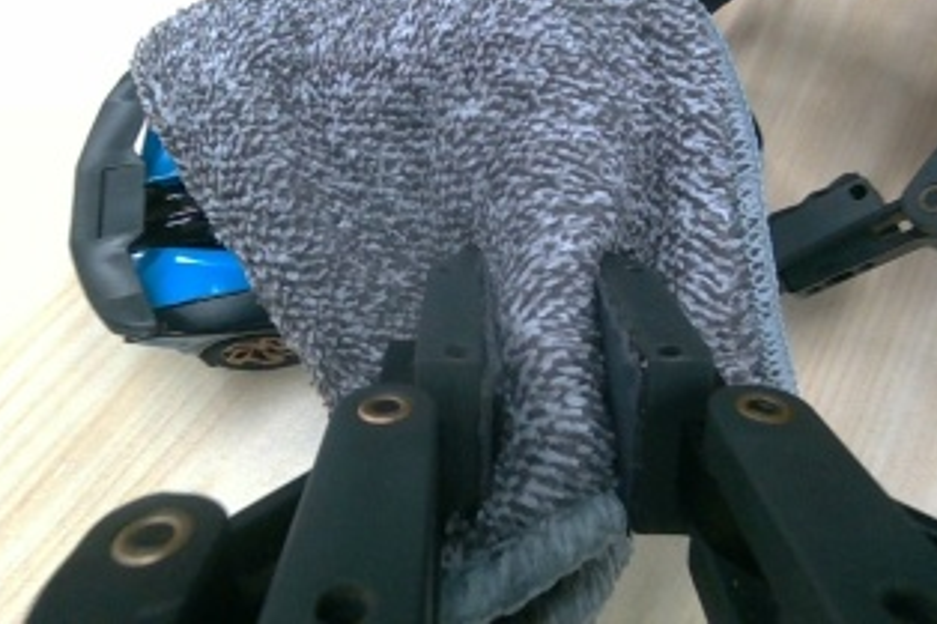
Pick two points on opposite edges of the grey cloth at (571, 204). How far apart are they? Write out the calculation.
Physical span ≈ 8.0 cm
Opposite edges: (307, 361), (744, 102)
Span in pixels = √((744 − 307)² + (361 − 102)²) = 508 px
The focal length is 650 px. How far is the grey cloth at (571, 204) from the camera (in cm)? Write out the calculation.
Depth = focal length × physical span / span in pixels = 650 × 8.0 / 508 = 10.2 cm
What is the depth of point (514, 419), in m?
0.083
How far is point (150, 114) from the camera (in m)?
0.117
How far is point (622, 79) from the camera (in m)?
0.102
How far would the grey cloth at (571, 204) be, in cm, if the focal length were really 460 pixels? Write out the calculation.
Depth = focal length × physical span / span in pixels = 460 × 8.0 / 508 = 7.2 cm
